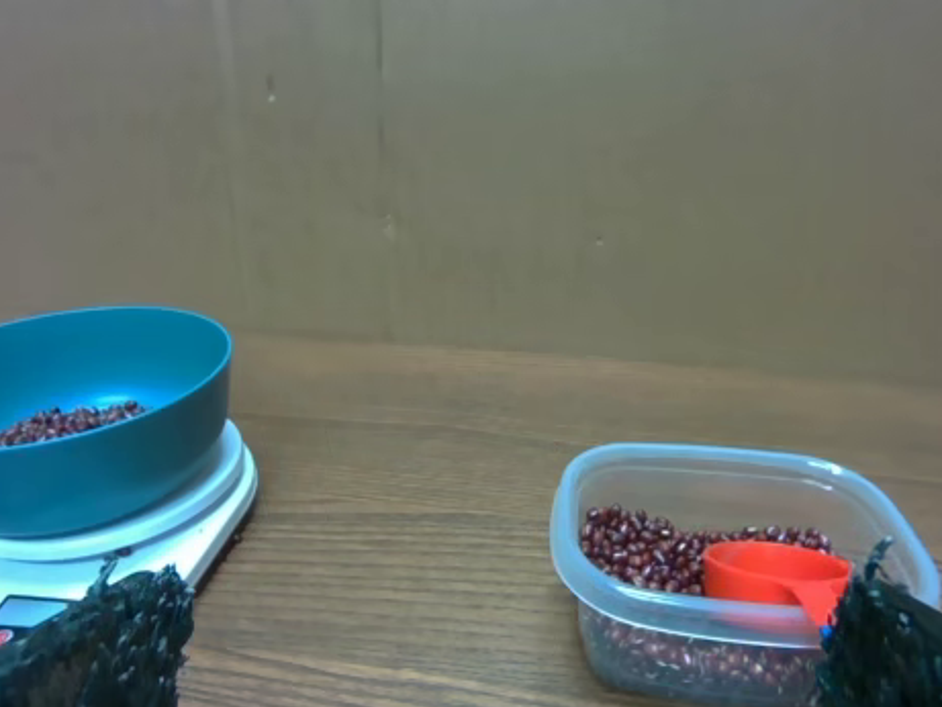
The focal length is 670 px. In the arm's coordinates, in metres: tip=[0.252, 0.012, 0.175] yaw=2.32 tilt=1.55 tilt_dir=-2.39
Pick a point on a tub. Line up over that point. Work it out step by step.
Tub: pixel (685, 650)
Going straight down, the gripper lands: below the image
Offset right in the image ≈ 0.074 m
Offset up in the image ≈ 0.121 m
Image right, in the arm's axes = (cos(yaw), sin(yaw)) = (cos(2.32), sin(2.32)) = (-0.681, 0.732)
Image up, in the arm's axes = (-sin(yaw), cos(yaw)) = (-0.732, -0.681)
Move = offset right · image right + offset up · image up = 0.074 · (-0.681, 0.732) + 0.121 · (-0.732, -0.681) = (-0.139, -0.028) m
New position = tip + move = (0.252, 0.012) + (-0.139, -0.028) = (0.113, -0.016) m
Length of the move = √((-0.139)² + (-0.028)²) = 0.142 m
Lined up before moving (within 0.02 m)? 0.142 ≥ 0.02, so no
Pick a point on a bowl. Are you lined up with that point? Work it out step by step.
Bowl: pixel (52, 417)
Going straight down, the gripper lands: below the image
Offset right in the image ≈ -0.271 m
Offset up in the image ≈ 0.266 m
Image right, in the arm's axes = (cos(yaw), sin(yaw)) = (cos(2.32), sin(2.32)) = (-0.681, 0.732)
Image up, in the arm's axes = (-sin(yaw), cos(yaw)) = (-0.732, -0.681)
Move = offset right · image right + offset up · image up = -0.271 · (-0.681, 0.732) + 0.266 · (-0.732, -0.681) = (-0.010, -0.380) m
New position = tip + move = (0.252, 0.012) + (-0.010, -0.380) = (0.242, -0.368) m
Length of the move = √((-0.010)² + (-0.380)²) = 0.380 m
Lined up (within 0.02 m)? 0.380 ≥ 0.02, so no
